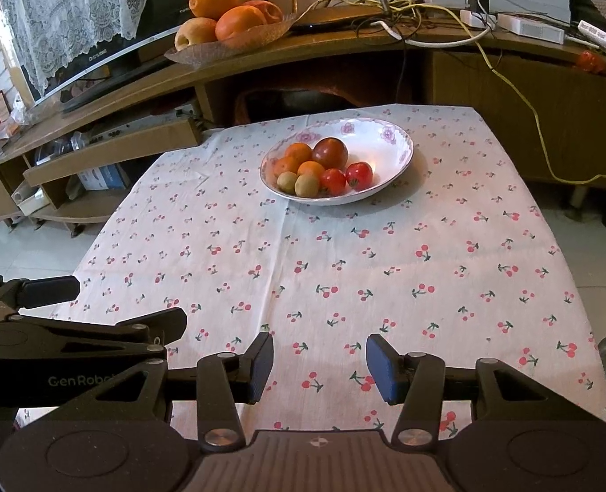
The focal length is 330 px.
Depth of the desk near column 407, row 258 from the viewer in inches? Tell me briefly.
Somewhere near 11.0 inches.
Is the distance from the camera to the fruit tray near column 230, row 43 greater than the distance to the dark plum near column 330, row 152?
Yes.
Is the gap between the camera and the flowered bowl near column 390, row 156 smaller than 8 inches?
No.
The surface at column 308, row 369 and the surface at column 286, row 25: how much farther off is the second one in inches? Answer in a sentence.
The surface at column 286, row 25 is farther by 8.7 inches.
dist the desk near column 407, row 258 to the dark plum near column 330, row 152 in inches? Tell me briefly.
About 6.3 inches apart.
